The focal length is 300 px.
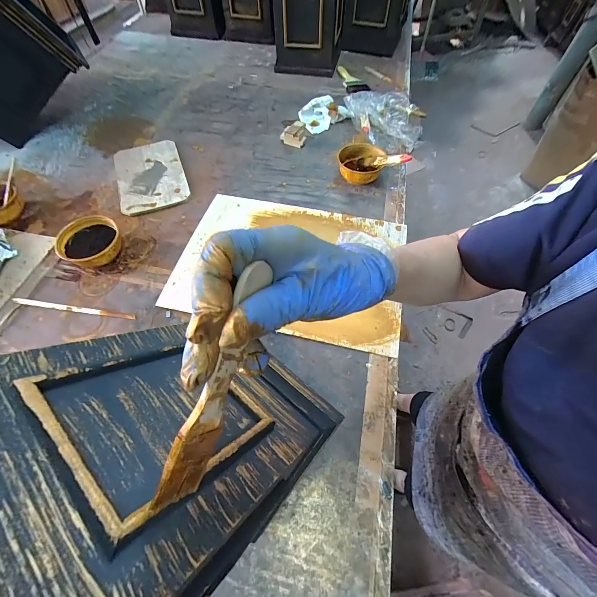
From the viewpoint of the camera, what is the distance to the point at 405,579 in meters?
0.901

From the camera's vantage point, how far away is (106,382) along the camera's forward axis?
0.738 feet

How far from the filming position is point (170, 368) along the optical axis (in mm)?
268

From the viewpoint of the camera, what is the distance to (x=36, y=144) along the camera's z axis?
0.804 meters

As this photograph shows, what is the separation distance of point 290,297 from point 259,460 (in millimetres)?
152

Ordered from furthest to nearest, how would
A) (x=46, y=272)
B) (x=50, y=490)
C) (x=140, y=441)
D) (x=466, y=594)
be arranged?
(x=466, y=594), (x=46, y=272), (x=140, y=441), (x=50, y=490)

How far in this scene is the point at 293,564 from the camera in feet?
1.183

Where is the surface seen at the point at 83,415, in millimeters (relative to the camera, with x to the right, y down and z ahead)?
(-142, 77, 196)

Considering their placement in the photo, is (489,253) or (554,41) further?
(554,41)

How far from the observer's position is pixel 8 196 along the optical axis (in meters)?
0.645

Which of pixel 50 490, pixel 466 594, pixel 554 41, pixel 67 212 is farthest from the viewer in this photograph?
pixel 554 41

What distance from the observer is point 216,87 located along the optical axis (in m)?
0.952

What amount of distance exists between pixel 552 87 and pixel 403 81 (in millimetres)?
1121

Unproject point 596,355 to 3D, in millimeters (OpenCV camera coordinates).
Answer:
(191, 37, 191)

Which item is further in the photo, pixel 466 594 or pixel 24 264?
pixel 466 594

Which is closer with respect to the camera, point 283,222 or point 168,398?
point 168,398

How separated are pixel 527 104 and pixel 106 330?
2.264 meters

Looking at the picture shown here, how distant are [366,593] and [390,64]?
1.304 m

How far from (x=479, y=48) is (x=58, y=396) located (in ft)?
9.009

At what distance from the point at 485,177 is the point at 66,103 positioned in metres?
1.919

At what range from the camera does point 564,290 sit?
221 millimetres

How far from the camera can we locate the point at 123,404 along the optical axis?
0.217m

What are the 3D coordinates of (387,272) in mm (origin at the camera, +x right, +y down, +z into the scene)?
(59, -17, 196)
